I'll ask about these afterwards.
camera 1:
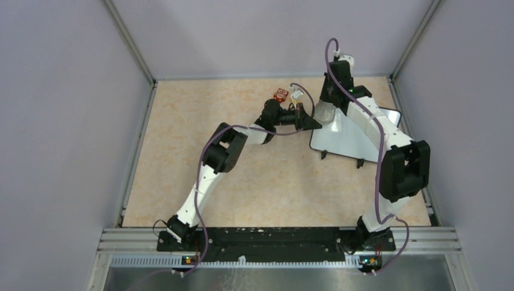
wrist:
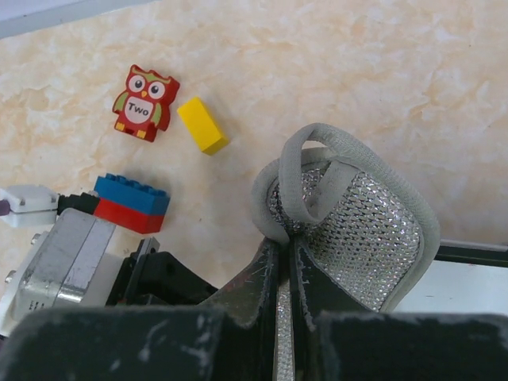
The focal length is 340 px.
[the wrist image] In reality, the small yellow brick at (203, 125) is 1 inch wide.
